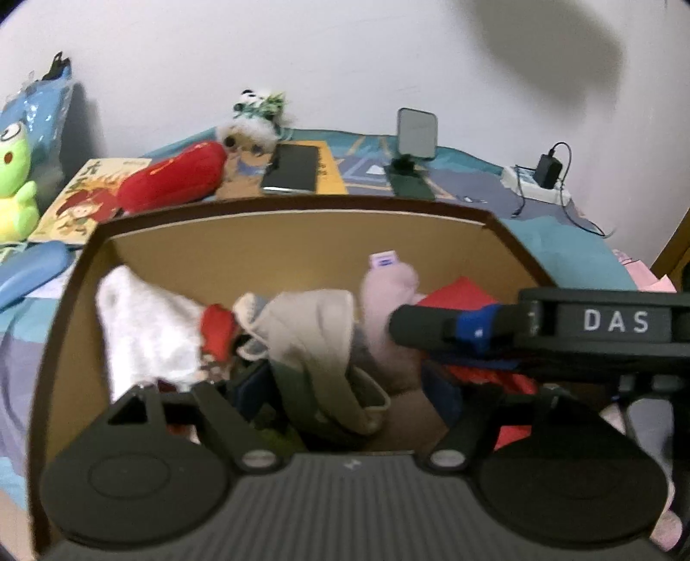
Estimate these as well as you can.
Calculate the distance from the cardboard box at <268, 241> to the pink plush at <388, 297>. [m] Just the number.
0.093

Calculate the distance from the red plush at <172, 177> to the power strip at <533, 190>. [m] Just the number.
0.627

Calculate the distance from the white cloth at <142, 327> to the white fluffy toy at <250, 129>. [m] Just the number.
0.390

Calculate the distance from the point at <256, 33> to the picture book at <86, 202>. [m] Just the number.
0.361

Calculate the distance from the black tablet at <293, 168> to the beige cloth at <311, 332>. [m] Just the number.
0.354

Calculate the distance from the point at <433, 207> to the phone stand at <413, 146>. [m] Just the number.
0.254

